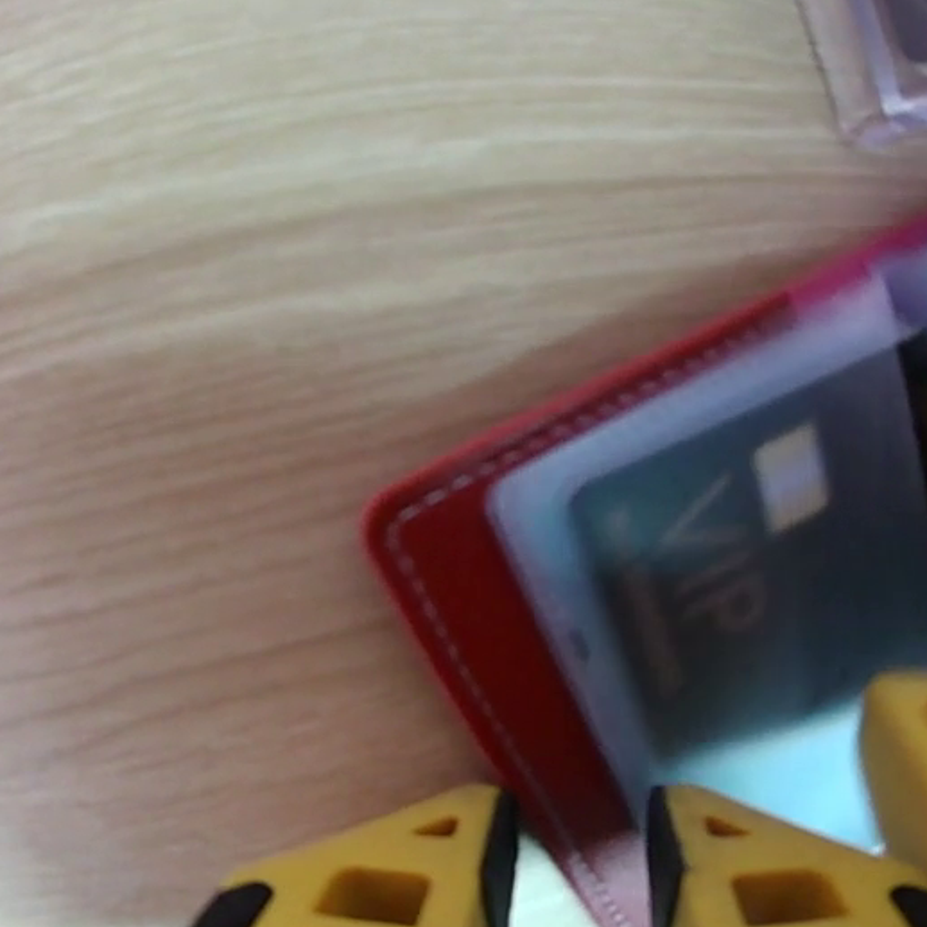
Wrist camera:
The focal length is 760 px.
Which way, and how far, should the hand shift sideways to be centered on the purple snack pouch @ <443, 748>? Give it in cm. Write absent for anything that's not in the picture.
absent
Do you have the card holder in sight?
Yes
